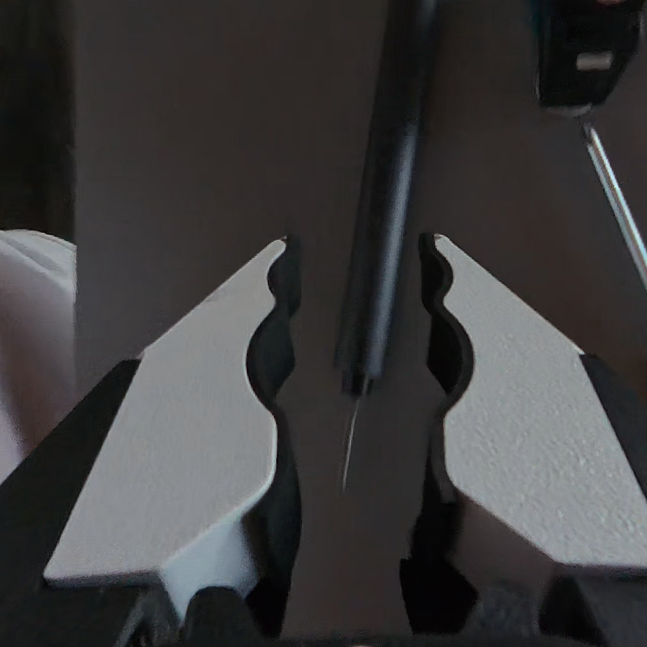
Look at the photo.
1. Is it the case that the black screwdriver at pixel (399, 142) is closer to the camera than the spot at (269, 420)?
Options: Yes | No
No
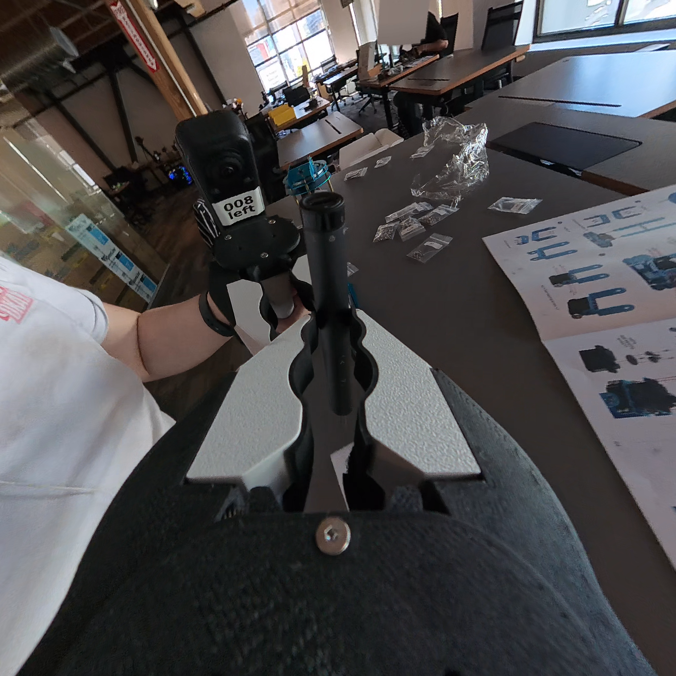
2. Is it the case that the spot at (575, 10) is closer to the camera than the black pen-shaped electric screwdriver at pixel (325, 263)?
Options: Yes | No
No
